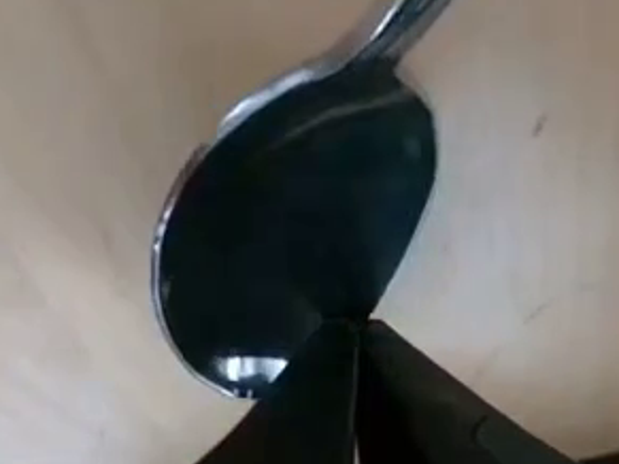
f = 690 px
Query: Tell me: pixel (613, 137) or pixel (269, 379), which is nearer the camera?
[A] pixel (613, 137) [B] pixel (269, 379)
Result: [A]
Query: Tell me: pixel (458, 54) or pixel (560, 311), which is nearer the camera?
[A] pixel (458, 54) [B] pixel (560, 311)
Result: [A]
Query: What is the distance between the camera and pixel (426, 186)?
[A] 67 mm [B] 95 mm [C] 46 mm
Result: [B]
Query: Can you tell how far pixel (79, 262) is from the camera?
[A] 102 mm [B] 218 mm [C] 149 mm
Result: [A]
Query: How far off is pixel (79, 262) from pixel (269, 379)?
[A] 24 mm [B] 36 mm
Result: [B]
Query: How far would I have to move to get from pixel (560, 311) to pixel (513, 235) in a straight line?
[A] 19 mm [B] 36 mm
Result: [A]
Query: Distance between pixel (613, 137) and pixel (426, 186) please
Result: 25 mm
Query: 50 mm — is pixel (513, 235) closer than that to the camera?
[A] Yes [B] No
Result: [B]
